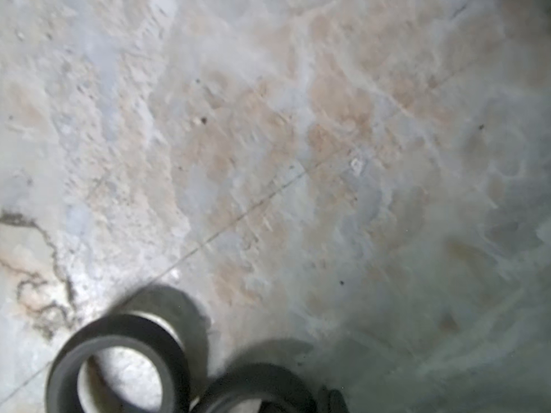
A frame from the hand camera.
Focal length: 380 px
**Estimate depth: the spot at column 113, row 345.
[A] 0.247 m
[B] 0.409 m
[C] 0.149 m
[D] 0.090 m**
D

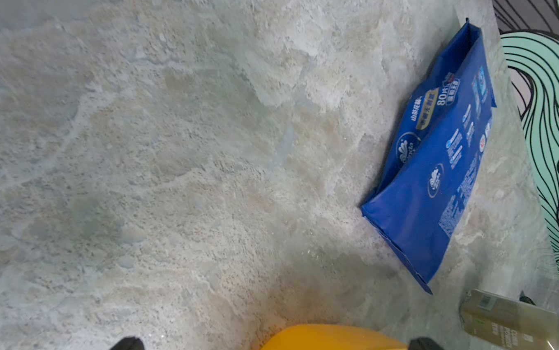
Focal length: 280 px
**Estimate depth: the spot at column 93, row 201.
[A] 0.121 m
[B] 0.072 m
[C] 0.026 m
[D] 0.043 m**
A

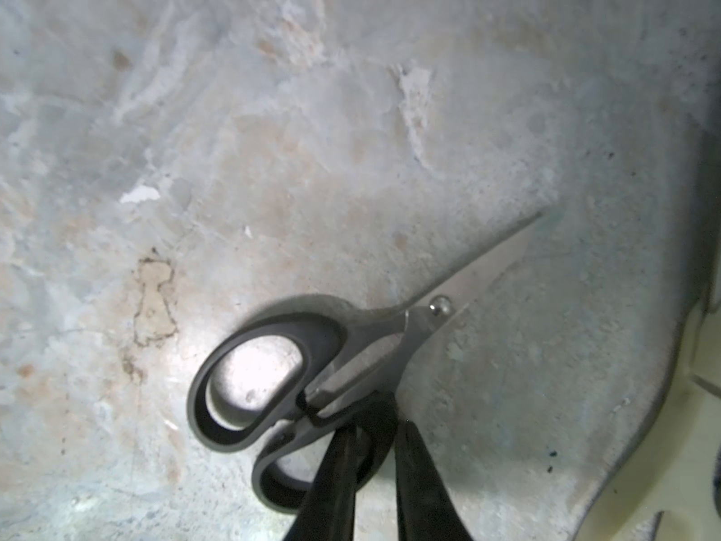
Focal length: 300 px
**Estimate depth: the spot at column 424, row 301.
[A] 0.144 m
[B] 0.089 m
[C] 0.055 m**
B

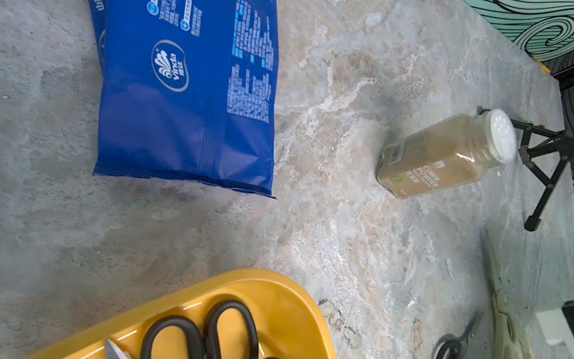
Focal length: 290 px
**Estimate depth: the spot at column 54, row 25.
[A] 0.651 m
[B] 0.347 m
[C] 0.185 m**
C

